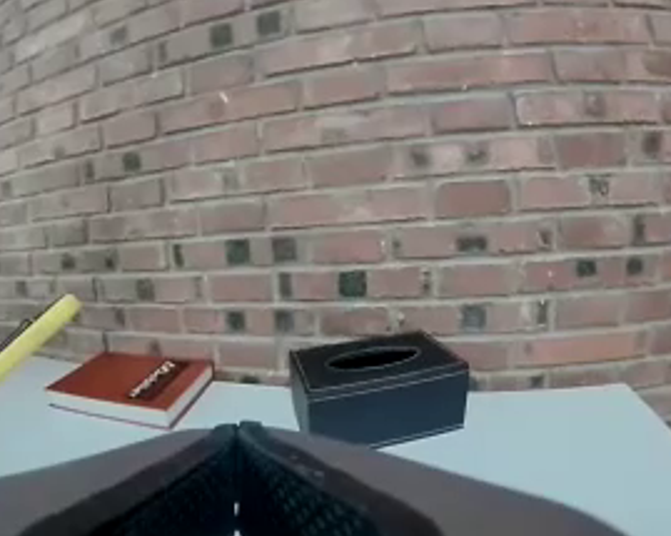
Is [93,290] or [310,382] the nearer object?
[310,382]

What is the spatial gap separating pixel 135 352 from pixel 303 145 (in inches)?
19.26

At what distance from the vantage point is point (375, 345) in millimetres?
520

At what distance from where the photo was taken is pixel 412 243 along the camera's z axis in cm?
54.7

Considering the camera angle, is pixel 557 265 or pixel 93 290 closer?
pixel 557 265

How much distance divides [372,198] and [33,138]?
0.662 meters

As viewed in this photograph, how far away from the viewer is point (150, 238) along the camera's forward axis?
0.587 m

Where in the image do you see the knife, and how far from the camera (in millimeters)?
(36, 332), 173 millimeters

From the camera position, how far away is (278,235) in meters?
0.564

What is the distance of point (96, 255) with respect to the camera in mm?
606

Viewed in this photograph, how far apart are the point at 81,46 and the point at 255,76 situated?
36.0cm

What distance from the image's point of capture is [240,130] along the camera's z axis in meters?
0.532

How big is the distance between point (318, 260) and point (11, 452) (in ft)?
1.738

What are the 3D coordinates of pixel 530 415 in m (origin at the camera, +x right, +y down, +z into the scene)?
(0.266, 0.197, 0.491)

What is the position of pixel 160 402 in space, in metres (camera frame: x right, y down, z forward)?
(-0.240, 0.197, 0.484)

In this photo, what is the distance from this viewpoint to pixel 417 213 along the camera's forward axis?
537mm

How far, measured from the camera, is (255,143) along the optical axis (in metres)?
0.535

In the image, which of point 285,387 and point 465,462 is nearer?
point 465,462
